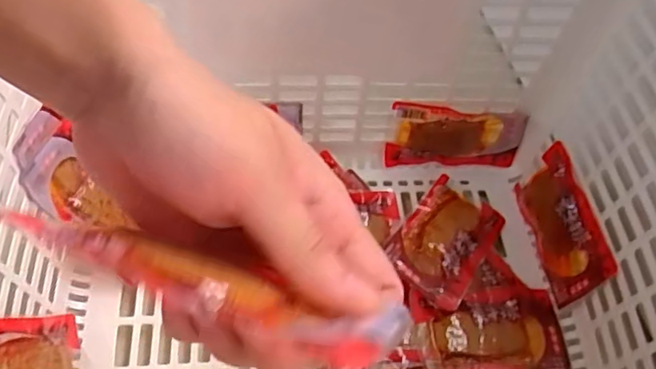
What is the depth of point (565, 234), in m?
0.426
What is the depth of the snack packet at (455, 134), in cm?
47.2
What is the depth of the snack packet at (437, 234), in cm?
44.2
